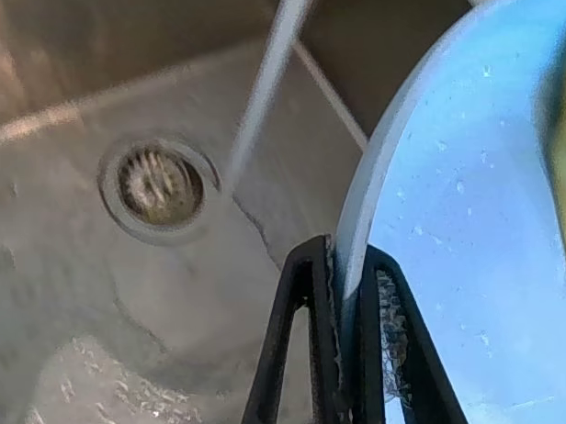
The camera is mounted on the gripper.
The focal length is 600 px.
If this photo were rotated 180 degrees, which side would the drain strainer be on, right or left?
right

Would turning the camera right reduce the error in centring the drain strainer?
no

